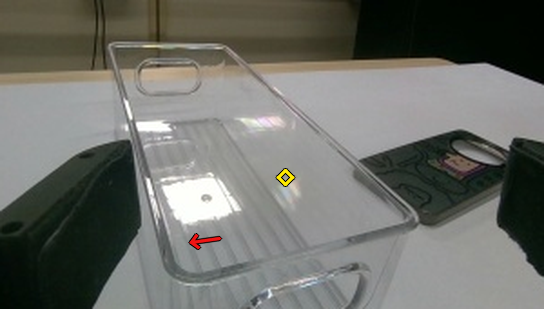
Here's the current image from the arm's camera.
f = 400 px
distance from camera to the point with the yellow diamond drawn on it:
26.8 cm
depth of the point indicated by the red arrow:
23.9 cm
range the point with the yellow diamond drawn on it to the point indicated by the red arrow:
7.4 cm
